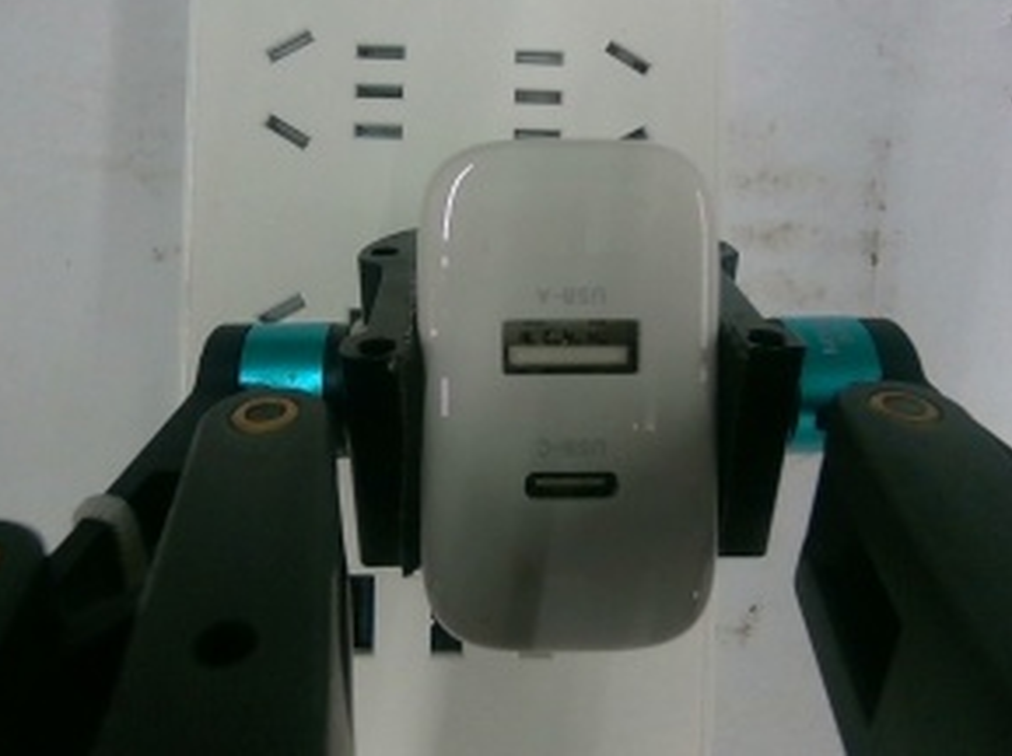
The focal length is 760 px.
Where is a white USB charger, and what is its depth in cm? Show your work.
Location: (565, 442)
Edge pixels: (565, 141), (565, 649)
Span in pixels = 649 - 141 = 508 px
True span ≈ 6.1 cm
Distance = focal length × true span / span in pixels = 760 × 6.1 / 508 = 9.1 cm
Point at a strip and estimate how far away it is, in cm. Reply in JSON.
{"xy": [456, 22], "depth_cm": 12.1}
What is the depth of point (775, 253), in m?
0.152
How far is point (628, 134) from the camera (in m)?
0.121
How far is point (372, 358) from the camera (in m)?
0.083
